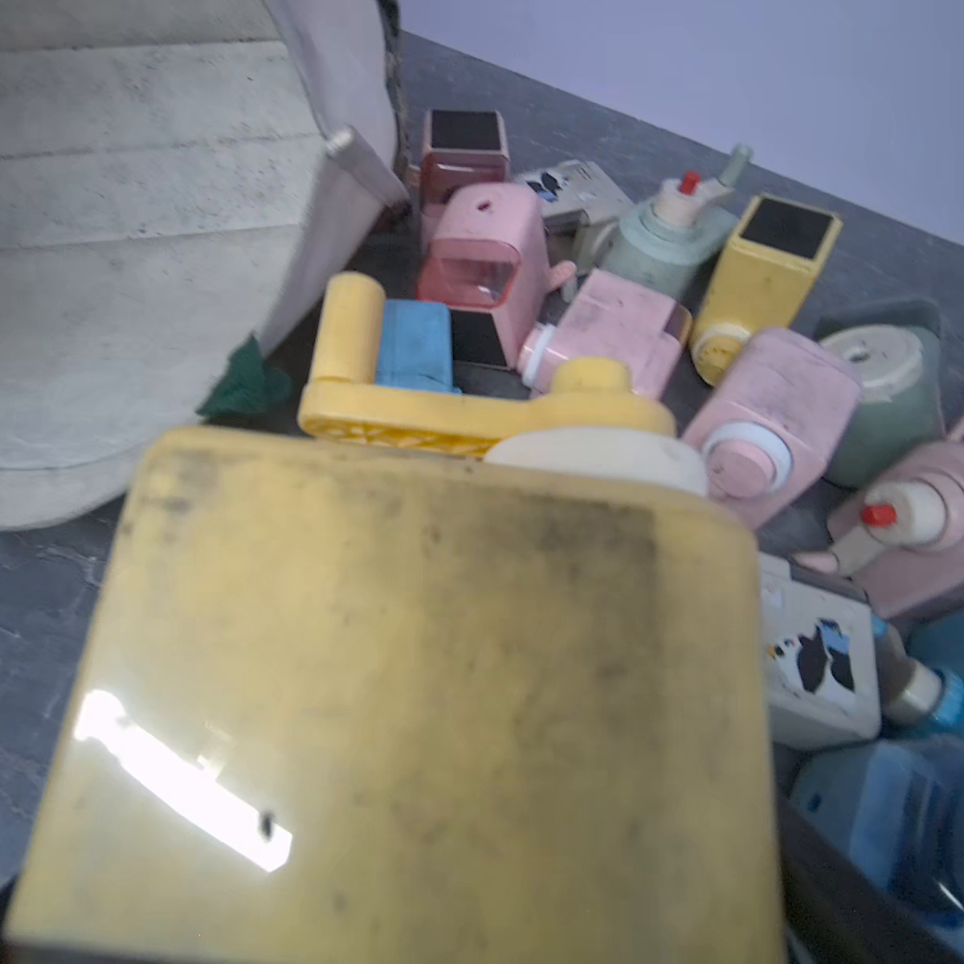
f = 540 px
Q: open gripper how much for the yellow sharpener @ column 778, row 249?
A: 1.9 inches
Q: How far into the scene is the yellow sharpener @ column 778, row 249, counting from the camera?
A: 11.1 inches
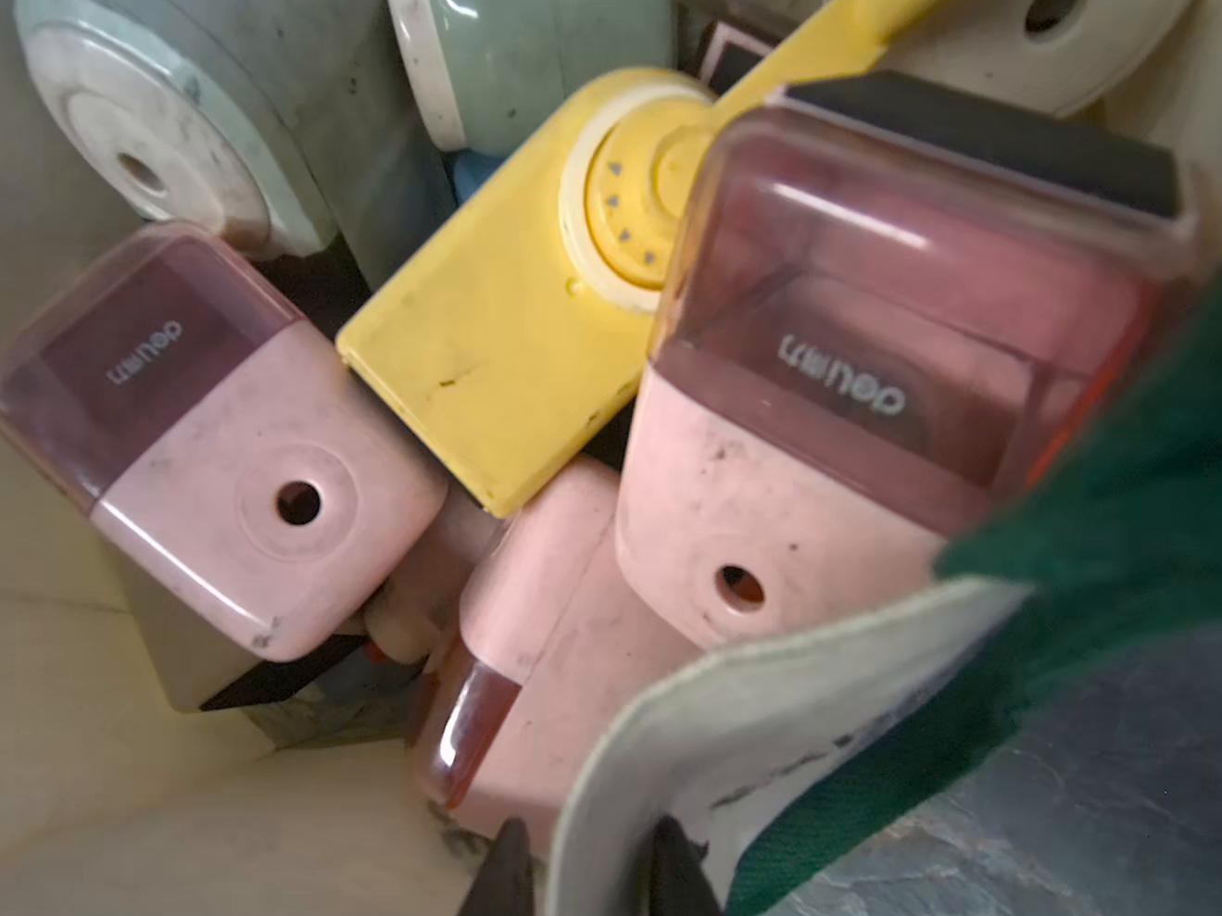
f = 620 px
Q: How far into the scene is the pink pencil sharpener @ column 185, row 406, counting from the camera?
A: 4.6 inches
